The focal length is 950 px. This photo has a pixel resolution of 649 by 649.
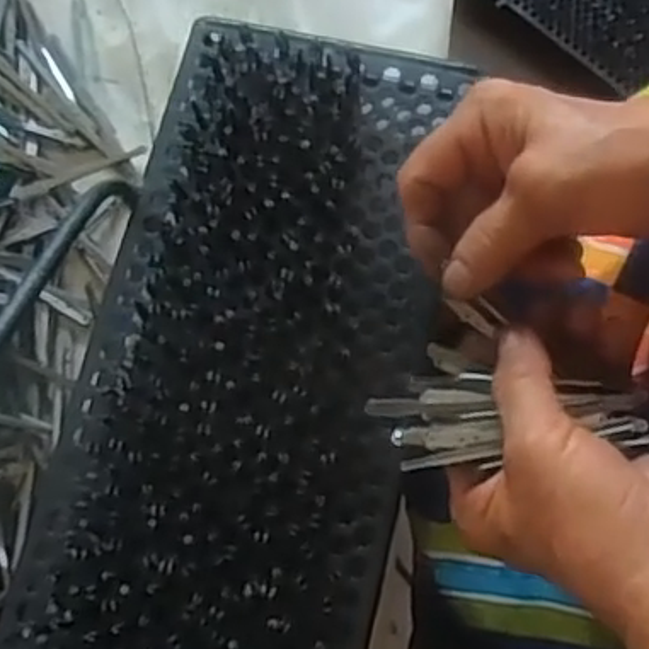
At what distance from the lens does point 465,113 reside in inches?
13.93

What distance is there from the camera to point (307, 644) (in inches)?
15.21

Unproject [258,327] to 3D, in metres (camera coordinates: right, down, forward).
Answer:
(-0.028, 0.000, 0.407)

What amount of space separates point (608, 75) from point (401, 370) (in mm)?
708

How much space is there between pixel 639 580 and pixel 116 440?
0.207m

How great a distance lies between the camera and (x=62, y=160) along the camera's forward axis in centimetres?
50.0

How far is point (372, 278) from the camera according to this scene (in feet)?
1.359

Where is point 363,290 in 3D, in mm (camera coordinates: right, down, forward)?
(17, -15, 413)

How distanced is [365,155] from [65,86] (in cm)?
18.6

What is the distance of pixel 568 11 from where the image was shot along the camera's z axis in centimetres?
100.5

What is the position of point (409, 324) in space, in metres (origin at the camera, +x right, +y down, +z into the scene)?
(0.037, -0.001, 0.408)

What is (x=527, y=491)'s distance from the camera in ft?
1.089

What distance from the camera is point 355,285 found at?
0.414 metres

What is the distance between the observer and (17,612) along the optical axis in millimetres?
398

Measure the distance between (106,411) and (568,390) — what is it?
0.186 metres

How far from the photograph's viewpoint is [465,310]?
1.230ft

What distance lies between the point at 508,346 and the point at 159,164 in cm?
18.1

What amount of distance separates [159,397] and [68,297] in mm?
113
